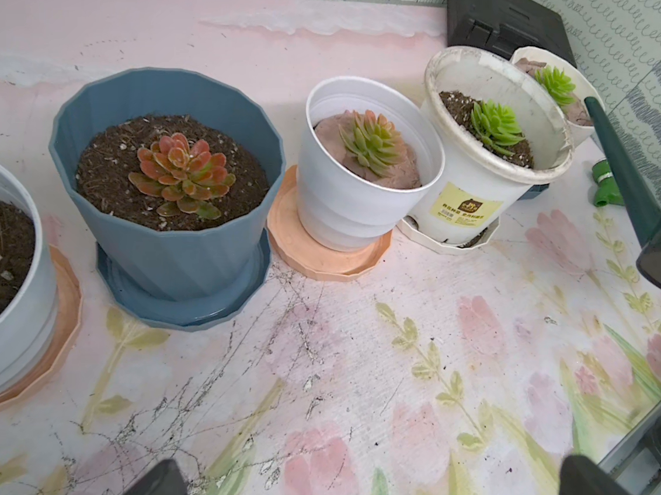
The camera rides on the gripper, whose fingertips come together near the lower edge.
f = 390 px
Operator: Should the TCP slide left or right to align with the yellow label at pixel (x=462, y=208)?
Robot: right
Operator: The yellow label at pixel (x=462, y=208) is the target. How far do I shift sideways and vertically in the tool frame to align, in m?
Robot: right: 0.093 m / down: 0.053 m
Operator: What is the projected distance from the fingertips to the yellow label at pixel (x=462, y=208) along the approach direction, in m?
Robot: 0.322 m
